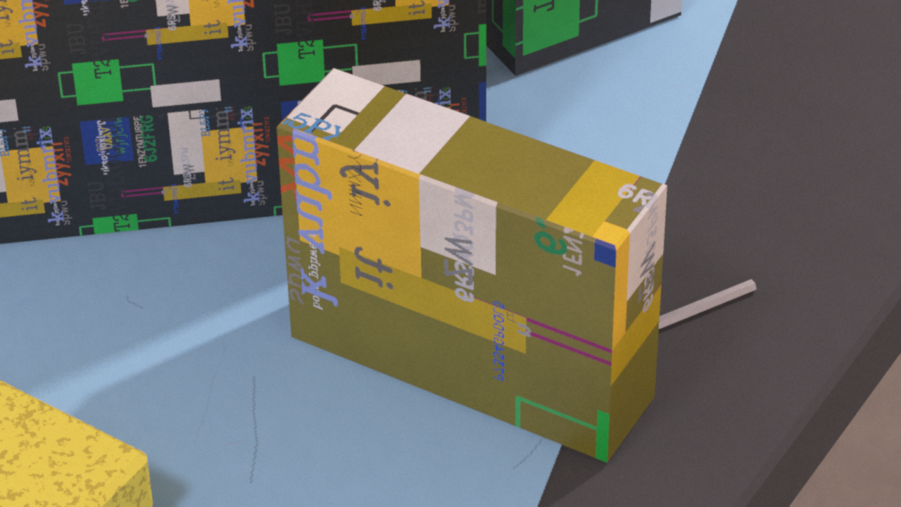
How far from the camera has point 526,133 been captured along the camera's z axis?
748 millimetres

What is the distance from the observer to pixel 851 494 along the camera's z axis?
1.872 meters

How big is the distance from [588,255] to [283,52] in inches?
4.63

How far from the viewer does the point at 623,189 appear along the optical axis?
0.620 metres

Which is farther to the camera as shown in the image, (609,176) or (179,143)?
(179,143)

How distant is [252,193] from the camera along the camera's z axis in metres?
0.715

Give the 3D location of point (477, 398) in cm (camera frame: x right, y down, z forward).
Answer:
(0.7, 3.6, 66.2)

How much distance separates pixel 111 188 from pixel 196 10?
2.43 inches

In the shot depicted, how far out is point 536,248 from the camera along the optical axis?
61.8 cm

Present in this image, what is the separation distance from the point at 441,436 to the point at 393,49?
103 millimetres

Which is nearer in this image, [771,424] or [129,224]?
[771,424]

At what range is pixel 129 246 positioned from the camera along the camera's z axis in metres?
0.714

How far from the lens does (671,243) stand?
71.4cm

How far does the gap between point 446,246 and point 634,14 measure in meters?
0.167

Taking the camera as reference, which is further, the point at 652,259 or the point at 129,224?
the point at 129,224

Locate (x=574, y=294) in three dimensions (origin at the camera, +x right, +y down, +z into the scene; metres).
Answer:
(0.029, 0.010, 0.621)

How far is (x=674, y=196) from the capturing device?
728 mm
